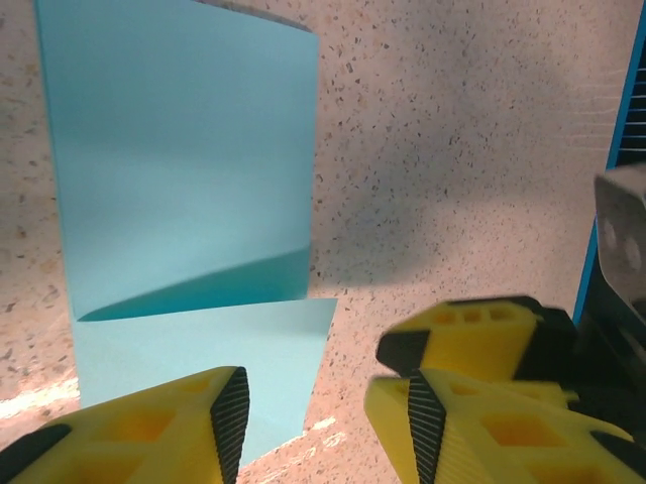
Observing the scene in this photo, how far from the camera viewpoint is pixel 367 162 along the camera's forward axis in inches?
7.82

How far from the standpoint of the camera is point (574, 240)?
1.580 ft

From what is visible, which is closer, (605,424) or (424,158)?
(605,424)

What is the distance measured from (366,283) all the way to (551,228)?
0.958 ft

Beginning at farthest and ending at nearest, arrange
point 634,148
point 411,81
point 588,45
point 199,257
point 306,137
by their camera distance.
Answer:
point 634,148
point 588,45
point 411,81
point 306,137
point 199,257

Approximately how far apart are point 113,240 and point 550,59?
360mm

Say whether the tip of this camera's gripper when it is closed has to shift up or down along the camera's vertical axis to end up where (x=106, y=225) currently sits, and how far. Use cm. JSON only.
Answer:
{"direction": "up", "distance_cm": 3.9}

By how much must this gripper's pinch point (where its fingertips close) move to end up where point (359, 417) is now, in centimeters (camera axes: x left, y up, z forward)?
(-2.1, -7.4, 14.6)

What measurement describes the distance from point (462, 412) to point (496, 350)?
0.102m

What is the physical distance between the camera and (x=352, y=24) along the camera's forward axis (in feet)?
0.571

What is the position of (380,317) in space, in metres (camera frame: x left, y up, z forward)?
(-0.034, -0.045, 0.232)

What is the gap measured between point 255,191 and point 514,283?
0.996 feet

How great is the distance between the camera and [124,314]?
0.132 m

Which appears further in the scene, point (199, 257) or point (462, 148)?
point (462, 148)

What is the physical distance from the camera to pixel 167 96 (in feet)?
0.418

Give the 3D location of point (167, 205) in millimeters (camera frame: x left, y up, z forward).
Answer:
(53, 12, 134)

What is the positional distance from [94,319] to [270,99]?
0.101 metres

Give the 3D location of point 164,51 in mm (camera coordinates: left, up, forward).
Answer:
(51, 60, 124)

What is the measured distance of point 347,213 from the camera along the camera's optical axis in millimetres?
196

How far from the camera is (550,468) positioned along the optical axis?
0.184 feet

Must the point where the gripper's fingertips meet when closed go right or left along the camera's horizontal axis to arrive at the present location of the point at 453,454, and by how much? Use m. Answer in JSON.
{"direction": "right", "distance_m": 0.021}

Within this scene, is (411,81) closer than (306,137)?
No

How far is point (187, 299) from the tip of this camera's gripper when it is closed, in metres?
0.076

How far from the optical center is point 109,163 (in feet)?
0.394

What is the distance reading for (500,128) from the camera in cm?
28.9

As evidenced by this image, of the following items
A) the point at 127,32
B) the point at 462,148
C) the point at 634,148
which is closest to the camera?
the point at 127,32

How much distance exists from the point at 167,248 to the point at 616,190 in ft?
0.500
